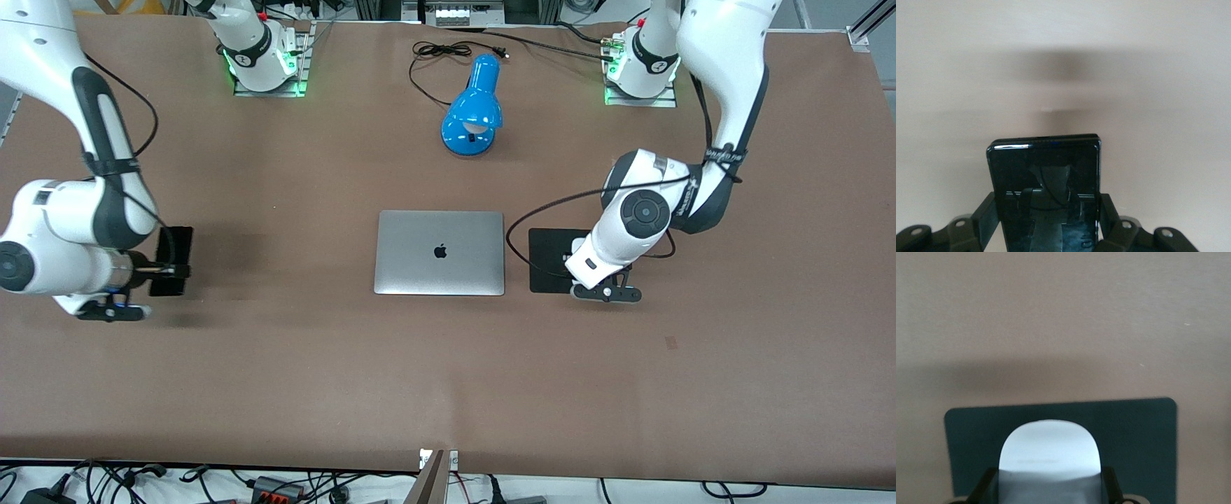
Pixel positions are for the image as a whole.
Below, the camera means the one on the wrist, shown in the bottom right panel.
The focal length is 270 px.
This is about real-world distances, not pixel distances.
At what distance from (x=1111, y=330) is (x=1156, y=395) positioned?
2.70 inches

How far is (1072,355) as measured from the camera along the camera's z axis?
230mm

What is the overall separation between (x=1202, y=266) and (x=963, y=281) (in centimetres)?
19.6

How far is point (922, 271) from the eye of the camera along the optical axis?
0.22 m

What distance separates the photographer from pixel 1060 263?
0.718ft

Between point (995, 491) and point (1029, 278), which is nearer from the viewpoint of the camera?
point (995, 491)

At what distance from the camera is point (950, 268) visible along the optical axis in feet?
0.73

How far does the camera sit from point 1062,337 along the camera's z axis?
228 mm

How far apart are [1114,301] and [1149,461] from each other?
0.14 meters

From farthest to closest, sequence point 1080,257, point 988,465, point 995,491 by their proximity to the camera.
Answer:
point 988,465
point 1080,257
point 995,491

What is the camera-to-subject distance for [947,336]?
0.23 m

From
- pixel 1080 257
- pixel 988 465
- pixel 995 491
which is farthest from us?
pixel 988 465

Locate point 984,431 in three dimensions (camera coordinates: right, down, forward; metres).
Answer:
(-0.071, 0.048, 0.242)

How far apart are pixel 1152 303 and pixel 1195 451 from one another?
135mm

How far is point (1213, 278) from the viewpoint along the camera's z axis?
216 millimetres

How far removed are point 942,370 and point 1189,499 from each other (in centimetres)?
25.1

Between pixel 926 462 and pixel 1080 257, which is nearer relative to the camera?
pixel 1080 257

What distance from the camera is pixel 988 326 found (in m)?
0.23

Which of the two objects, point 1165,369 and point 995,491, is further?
point 1165,369

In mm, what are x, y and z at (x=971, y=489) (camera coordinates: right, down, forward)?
(-85, 103, 251)

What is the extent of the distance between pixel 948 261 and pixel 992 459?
17.3cm

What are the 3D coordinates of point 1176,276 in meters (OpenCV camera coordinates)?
(0.092, -0.083, 0.217)

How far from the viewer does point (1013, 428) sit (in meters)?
0.24
